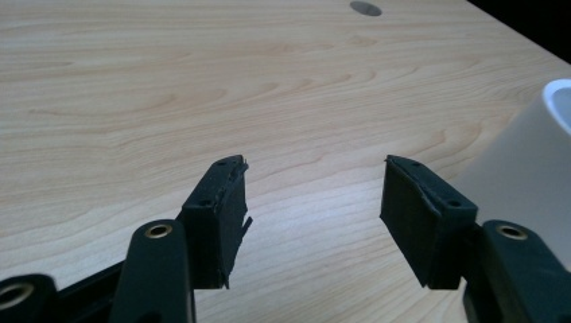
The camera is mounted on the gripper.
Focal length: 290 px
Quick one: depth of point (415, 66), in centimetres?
I'd estimate 34.7 cm.

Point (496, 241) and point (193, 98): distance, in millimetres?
It's about 232 mm.

